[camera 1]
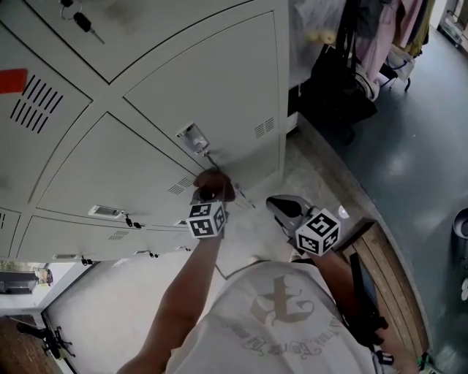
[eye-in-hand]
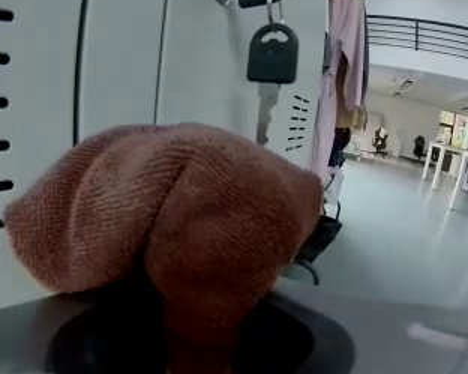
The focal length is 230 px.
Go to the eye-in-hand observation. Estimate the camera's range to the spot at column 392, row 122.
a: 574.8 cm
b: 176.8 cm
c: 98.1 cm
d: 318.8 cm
a: 574.8 cm
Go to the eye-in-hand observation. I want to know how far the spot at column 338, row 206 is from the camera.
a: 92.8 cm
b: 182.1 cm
b: 182.1 cm
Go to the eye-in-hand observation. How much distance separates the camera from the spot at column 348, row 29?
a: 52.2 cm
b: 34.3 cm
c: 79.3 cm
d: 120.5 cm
c: 79.3 cm
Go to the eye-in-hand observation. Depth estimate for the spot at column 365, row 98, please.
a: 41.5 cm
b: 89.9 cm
b: 89.9 cm
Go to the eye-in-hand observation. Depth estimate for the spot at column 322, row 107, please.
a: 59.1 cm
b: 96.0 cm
b: 96.0 cm
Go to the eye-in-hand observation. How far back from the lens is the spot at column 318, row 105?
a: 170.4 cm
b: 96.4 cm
b: 96.4 cm
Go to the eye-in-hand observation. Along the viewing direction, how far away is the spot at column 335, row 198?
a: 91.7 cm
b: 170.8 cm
b: 170.8 cm
